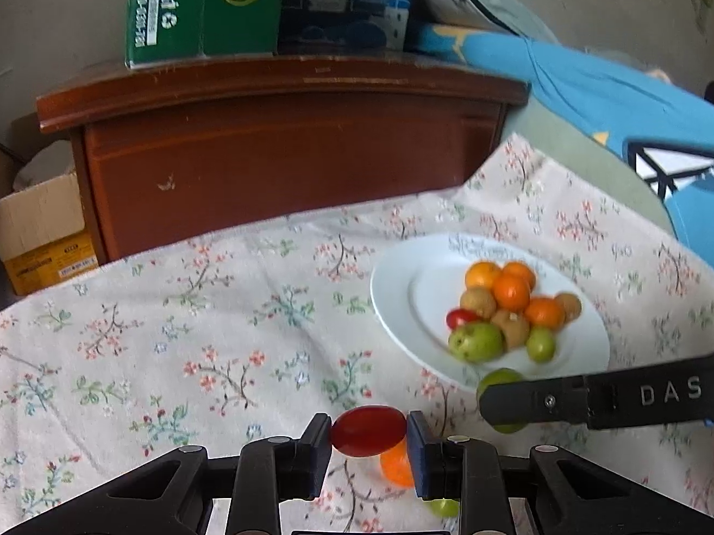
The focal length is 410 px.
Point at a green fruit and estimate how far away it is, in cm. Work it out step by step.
Pixel: (475, 342)
Edge pixels: (472, 322), (480, 362)
Size in the image = √((480 − 472)² + (362 − 322)²) = 41 px
Actual size ≈ 2.8 cm
Depth = focal length × actual size ÷ size in the image = 410 × 2.8 ÷ 41 = 28.0 cm
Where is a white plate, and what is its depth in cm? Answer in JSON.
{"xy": [418, 281], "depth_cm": 33.8}
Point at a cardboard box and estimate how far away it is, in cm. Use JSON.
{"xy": [194, 2], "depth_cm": 19.5}
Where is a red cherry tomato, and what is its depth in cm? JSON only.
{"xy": [366, 430], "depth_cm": 14.6}
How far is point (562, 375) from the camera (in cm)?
27.3
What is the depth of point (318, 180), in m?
0.37
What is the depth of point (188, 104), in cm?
25.1
